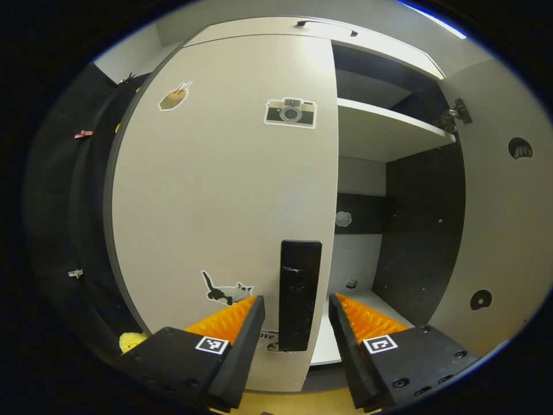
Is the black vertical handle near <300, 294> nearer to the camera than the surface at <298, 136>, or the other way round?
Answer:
The black vertical handle near <300, 294> is nearer.
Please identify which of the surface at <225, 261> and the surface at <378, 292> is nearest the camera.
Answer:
I'd say the surface at <225, 261>.
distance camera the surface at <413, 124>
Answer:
The depth is 19.3 cm.
